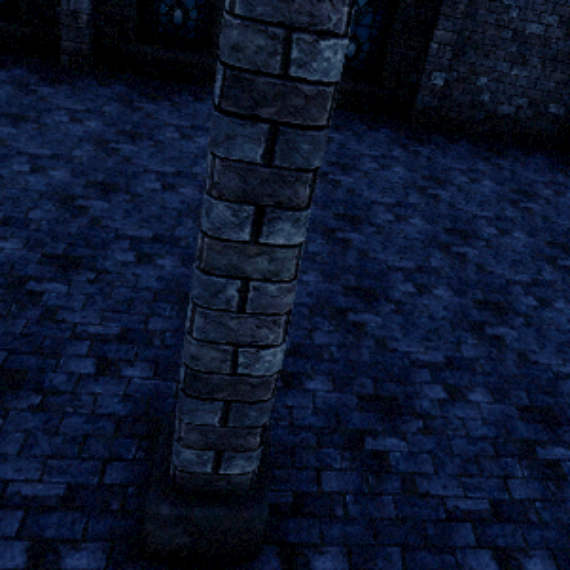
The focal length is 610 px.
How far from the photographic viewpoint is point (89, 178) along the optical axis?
24.8 feet

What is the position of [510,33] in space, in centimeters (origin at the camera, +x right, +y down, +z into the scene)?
(393, -438, 959)

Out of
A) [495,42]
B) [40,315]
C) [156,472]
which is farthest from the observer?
[495,42]

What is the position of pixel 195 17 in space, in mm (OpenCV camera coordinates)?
(-1502, -4568, 9975)

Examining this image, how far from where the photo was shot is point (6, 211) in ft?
22.3

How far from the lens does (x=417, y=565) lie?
4.36 metres

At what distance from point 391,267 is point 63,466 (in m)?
3.88

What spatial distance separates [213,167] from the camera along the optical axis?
2.64 meters

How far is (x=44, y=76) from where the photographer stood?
972cm

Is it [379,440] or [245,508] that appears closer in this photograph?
[245,508]

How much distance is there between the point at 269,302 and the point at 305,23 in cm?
137

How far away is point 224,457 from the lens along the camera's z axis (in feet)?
12.3

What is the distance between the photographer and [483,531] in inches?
181

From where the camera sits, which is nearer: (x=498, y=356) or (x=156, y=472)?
(x=156, y=472)

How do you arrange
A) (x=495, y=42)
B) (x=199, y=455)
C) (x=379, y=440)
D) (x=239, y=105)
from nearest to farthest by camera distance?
(x=239, y=105) < (x=199, y=455) < (x=379, y=440) < (x=495, y=42)

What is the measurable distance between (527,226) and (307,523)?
5622mm

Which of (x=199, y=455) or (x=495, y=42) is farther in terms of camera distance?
(x=495, y=42)

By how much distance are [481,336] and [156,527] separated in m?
3.73

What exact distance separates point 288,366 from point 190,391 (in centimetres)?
225

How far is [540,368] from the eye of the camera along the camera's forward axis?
6.04m

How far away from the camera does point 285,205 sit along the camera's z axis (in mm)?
2727

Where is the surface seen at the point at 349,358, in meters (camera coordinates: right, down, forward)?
(0.63, 0.64, 5.78)

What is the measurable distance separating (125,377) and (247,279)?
2.64 meters
